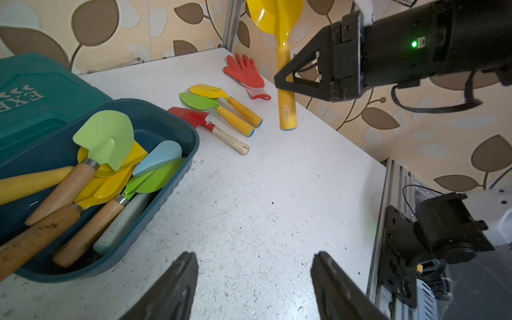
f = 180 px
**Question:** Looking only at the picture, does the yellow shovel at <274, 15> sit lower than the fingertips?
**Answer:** No.

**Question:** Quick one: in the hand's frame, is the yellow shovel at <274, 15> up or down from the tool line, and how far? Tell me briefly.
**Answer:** 14 cm up in the wrist view.

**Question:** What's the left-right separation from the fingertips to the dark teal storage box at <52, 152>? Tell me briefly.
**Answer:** 27 cm to the left, roughly.

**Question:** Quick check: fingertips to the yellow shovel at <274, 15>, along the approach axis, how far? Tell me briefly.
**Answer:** Around 20 cm forward.

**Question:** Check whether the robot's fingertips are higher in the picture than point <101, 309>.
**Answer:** Yes.

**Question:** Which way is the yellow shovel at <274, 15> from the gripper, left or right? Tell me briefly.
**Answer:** Right for the yellow shovel at <274, 15>.

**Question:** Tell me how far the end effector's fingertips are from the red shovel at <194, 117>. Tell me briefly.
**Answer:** Estimated at 36 cm.

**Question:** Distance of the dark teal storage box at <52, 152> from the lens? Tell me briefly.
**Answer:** 24 cm.

